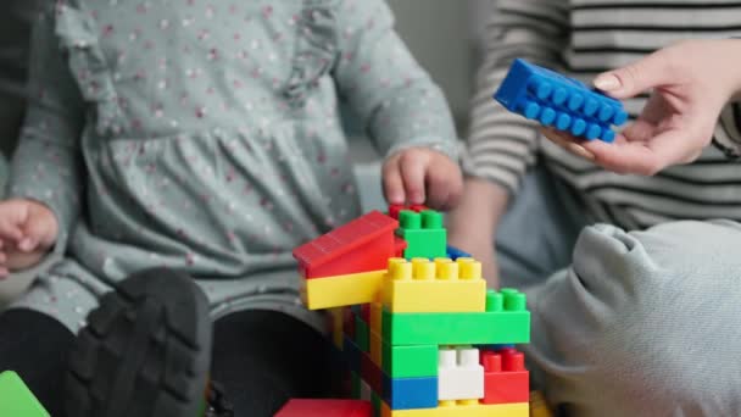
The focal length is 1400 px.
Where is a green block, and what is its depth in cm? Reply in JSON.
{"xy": [463, 323], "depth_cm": 88.0}
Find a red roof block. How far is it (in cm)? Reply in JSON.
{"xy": [350, 248], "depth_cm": 91.5}
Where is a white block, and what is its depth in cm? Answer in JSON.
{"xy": [460, 374], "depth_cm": 87.5}
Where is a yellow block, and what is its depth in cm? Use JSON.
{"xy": [434, 285], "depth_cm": 87.8}
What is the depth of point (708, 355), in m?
0.912
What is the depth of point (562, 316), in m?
1.013
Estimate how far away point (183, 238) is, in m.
1.128
